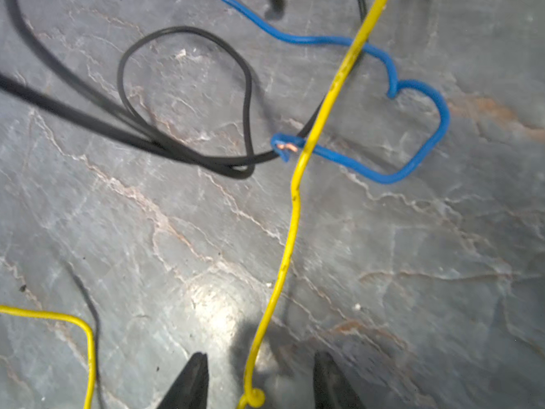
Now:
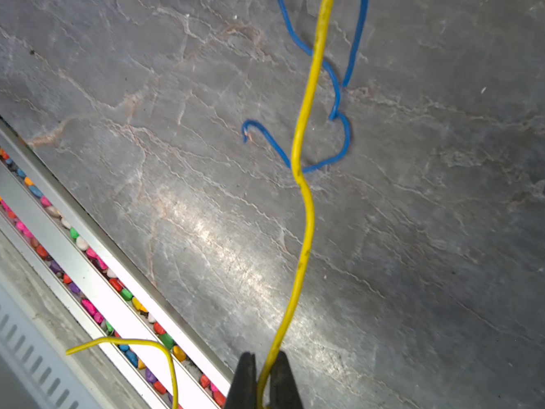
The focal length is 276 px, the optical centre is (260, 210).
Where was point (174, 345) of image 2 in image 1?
out of view
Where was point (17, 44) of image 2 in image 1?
[5, 270]
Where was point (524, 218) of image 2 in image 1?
out of view
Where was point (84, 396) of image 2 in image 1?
out of view
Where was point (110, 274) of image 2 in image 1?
out of view
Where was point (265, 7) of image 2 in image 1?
[417, 303]
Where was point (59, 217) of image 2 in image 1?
out of view
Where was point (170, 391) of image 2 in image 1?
out of view
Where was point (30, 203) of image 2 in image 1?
out of view
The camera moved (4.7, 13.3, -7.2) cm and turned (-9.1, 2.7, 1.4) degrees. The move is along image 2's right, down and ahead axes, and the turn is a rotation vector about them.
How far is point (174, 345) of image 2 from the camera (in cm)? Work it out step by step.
In image 1: out of view, so can't triangulate
Depth ≈ 20.0 cm
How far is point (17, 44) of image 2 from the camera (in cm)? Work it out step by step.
In image 1: (5, 270)
Lens distortion: small, but non-square pixels can throw off triangulation
Depth ≈ 21.7 cm
